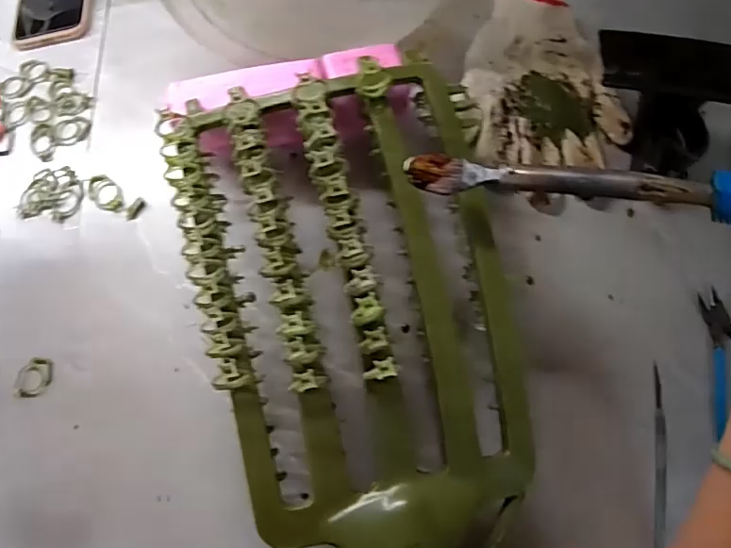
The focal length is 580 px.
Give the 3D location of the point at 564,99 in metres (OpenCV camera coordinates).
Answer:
(0.173, -0.142, 0.452)

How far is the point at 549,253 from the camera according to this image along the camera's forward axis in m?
0.428

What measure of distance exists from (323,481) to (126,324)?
0.187m

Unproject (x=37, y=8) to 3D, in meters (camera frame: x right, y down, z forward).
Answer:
(-0.360, -0.329, 0.557)

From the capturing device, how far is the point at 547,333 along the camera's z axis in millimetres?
411

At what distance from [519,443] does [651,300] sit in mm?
180

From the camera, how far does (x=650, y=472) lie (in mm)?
403

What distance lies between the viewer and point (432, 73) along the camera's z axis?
14.47 inches

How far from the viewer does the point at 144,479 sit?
14.64 inches

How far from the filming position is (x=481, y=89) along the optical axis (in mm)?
445

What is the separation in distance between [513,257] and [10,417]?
1.307 ft

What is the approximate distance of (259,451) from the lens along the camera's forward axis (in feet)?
1.065

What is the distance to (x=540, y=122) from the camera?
442 mm

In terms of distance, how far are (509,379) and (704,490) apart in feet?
0.518

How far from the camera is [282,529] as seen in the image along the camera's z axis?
12.52 inches

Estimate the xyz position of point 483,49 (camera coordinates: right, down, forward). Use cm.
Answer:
(10.7, -18.1, 45.1)
